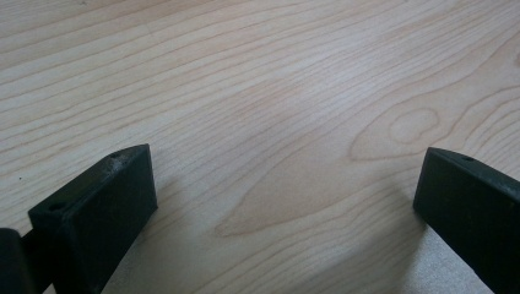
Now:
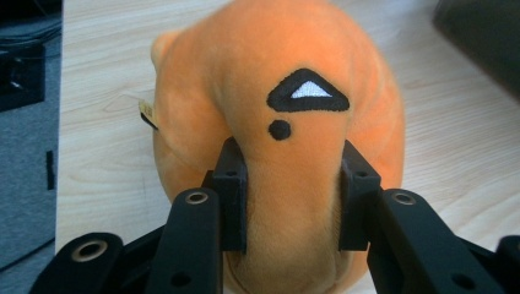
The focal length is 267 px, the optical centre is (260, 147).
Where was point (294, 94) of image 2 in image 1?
out of view
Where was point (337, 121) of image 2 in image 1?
out of view
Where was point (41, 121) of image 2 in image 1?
out of view
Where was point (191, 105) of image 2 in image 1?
out of view
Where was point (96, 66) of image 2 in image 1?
out of view
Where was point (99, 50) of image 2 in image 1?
out of view
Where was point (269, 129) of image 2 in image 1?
out of view
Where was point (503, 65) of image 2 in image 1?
out of view
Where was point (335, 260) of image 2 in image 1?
out of view
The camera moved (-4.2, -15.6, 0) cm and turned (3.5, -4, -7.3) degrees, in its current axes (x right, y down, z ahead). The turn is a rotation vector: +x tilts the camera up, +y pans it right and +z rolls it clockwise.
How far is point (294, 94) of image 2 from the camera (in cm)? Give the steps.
Match in image 1: out of view, so can't triangulate
Depth by eye ≈ 8.0 cm
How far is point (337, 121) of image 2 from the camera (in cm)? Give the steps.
Match in image 1: out of view, so can't triangulate
Depth by eye ≈ 8.1 cm
